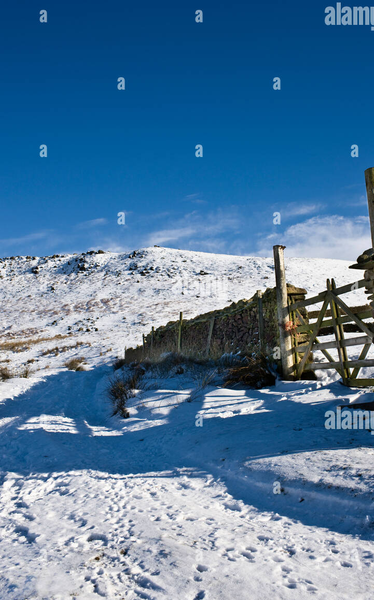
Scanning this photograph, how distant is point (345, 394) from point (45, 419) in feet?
20.1

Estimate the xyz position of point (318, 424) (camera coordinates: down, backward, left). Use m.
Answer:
(1.72, -5.48, -1.81)

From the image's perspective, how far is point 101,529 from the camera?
3293 millimetres

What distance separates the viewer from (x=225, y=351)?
12445 mm

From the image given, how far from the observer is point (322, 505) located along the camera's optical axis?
3331 millimetres

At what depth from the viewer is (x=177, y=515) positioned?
3500mm

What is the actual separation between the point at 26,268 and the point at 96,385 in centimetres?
5809

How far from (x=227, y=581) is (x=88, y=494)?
2380 millimetres

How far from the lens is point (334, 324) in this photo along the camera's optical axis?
7.77 metres

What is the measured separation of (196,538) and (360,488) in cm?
142

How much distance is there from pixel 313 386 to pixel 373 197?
3.55 m

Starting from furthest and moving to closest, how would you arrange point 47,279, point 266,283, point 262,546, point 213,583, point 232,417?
point 47,279, point 266,283, point 232,417, point 262,546, point 213,583

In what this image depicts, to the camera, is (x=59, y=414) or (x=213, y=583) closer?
(x=213, y=583)

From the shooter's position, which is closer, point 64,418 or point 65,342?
point 64,418

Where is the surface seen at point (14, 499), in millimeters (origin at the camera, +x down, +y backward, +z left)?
(2170, -4408, 1869)

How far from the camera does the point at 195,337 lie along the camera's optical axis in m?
16.3

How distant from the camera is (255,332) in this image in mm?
11773

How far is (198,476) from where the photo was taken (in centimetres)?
461

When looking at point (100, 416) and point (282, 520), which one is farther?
point (100, 416)

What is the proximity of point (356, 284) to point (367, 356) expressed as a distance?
10.3 feet

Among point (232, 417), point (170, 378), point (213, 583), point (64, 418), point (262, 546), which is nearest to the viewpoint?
point (213, 583)

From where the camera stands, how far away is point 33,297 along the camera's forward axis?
2134 inches

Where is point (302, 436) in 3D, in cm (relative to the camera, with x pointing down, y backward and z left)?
(173, -504, -147)
